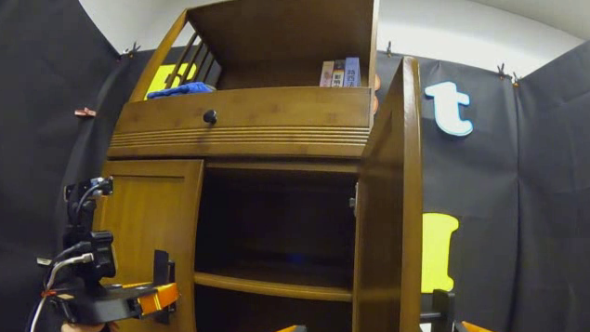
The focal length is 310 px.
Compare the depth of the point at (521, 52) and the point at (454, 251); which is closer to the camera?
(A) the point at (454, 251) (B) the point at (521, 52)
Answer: A
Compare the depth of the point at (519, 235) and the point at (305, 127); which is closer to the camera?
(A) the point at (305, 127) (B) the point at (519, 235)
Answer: A
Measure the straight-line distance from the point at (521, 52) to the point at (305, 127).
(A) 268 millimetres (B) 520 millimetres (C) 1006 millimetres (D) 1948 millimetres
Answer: D
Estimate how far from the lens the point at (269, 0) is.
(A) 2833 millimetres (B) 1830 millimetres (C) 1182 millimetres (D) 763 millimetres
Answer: D
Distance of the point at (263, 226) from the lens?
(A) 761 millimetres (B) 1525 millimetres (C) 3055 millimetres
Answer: A
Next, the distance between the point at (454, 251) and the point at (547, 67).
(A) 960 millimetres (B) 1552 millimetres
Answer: A
